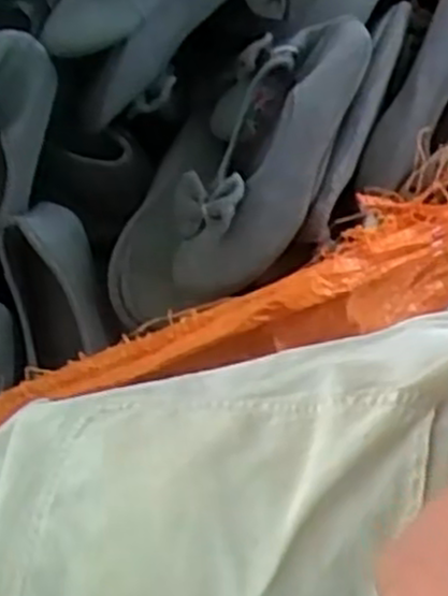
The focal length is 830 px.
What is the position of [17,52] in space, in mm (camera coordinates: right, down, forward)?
(-162, -193, 638)

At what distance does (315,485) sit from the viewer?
0.32 m

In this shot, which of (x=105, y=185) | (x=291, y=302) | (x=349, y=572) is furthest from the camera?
(x=105, y=185)

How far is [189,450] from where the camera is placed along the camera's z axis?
0.33 m

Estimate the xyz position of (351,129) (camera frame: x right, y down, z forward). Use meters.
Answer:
(0.098, -0.130, 0.641)

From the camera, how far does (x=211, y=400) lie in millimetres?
357

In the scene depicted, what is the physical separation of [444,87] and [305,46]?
0.11 metres

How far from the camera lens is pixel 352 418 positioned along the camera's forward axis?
0.34m

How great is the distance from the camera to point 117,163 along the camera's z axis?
0.73m

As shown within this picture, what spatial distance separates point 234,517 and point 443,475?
0.274ft

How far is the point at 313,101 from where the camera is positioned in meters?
0.61

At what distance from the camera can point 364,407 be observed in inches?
13.39

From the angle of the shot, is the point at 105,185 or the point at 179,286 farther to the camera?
the point at 105,185

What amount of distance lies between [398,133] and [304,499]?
400 millimetres

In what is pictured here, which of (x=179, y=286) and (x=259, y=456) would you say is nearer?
(x=259, y=456)

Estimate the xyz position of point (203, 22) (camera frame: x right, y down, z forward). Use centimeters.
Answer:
(-1.8, -24.5, 72.7)

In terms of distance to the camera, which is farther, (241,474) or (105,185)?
(105,185)

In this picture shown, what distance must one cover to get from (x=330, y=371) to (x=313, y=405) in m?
0.02

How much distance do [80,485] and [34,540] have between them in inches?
1.00

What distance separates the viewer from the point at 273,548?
0.31m

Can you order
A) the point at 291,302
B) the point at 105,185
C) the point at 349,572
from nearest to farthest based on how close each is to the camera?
the point at 349,572, the point at 291,302, the point at 105,185

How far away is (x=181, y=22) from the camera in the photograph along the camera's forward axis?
0.69 meters

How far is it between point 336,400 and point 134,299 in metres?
0.33
